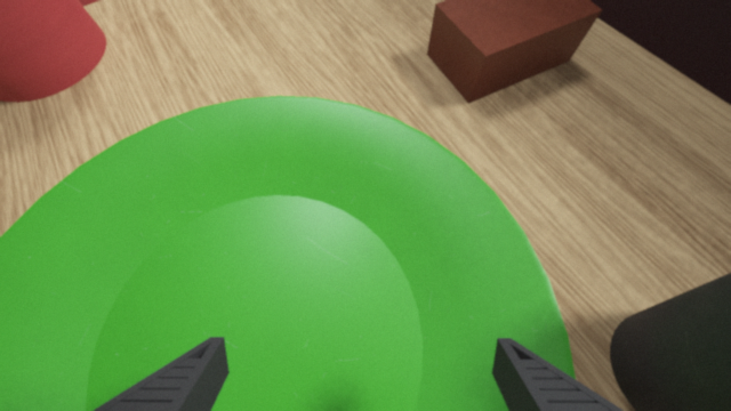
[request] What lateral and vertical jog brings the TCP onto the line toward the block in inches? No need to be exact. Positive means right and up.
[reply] [+3, +4]
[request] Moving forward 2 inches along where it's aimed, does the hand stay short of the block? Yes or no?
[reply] Yes
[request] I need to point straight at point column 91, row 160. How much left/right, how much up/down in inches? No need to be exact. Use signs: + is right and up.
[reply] [-6, +2]
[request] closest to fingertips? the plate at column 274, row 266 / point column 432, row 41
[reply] plate
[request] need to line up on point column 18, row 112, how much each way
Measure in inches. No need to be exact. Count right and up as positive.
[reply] [-9, +2]
